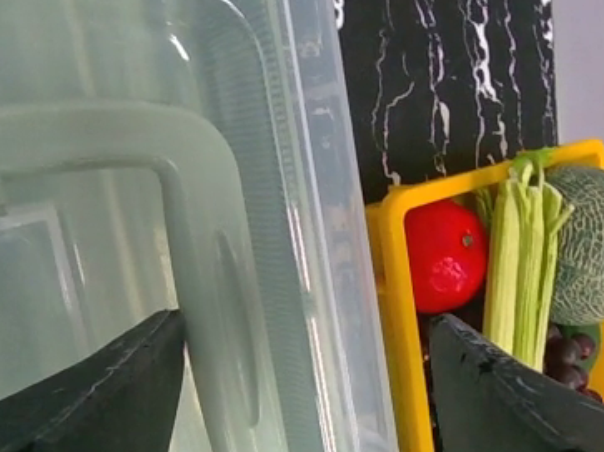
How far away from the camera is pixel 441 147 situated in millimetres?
501

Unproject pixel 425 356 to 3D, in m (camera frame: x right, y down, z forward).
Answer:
(0.080, 0.085, 0.420)

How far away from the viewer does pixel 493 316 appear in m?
0.415

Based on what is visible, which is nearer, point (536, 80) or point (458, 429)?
point (458, 429)

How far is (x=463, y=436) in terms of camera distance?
0.116 m

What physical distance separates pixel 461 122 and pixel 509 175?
0.348ft

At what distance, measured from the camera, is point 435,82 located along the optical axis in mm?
492

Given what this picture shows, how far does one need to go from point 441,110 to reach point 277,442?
0.379m

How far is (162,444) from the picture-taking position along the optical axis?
12.9cm

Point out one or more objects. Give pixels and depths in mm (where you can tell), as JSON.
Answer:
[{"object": "tomato", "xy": [446, 258], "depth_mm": 407}, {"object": "yellow tray", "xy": [393, 369]}, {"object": "lid handle", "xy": [213, 301], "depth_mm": 152}]

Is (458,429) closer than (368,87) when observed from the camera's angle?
Yes

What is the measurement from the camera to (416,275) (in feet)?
1.341

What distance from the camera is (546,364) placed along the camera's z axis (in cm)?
48.1

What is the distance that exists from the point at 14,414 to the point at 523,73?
54.5cm

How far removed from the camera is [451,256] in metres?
0.409

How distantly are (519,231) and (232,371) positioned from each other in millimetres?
299

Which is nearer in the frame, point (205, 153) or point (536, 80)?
point (205, 153)

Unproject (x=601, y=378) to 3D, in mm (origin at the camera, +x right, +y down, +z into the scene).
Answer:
(256, 130, 544)
